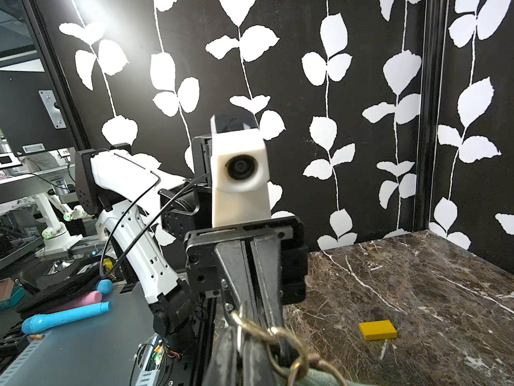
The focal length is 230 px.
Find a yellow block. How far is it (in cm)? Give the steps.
Location: (375, 330)
Edge pixels: (361, 332), (394, 328)
Span in the image = √((394 − 361)² + (332 − 328)²) = 33 px
Real span ≈ 6.3 cm
Depth = focal length × real span ÷ span in the image = 230 × 6.3 ÷ 33 = 43.9 cm
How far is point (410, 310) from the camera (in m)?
0.48
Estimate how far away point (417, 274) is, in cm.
56.9
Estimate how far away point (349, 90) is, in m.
0.64
